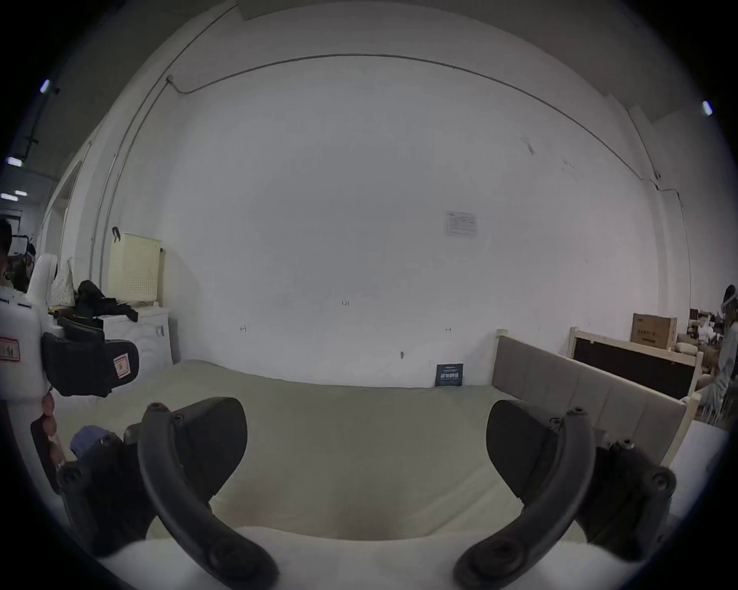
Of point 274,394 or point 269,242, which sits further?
point 269,242

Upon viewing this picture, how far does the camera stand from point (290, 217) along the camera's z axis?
1.197 meters

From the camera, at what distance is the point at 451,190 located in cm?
119.5

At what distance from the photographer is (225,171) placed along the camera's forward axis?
1.185 meters

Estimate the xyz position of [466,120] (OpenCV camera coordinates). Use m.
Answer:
(0.721, -1.307, 1.172)

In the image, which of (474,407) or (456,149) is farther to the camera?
(456,149)

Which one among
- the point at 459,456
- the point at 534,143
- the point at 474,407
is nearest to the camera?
the point at 459,456

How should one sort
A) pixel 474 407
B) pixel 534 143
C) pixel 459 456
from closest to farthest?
1. pixel 459 456
2. pixel 474 407
3. pixel 534 143

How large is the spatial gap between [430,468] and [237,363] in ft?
4.145

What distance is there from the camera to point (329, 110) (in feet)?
3.836

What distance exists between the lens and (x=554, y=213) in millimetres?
1199

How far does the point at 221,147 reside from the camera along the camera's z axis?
1178 mm

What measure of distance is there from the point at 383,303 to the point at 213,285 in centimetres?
111.8

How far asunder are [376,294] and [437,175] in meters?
0.836

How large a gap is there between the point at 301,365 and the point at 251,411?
0.472m

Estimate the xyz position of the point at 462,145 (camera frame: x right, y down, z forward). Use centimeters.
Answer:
(64.6, -103.4, 118.2)

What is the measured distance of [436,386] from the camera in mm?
1209

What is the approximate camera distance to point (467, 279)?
3.971 ft

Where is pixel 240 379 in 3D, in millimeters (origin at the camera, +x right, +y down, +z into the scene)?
(-738, 482, 1048)

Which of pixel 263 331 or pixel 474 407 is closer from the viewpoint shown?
pixel 474 407

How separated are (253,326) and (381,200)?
1.080 m

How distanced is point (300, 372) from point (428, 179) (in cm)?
140.8

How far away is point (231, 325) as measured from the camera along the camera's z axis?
47.76 inches
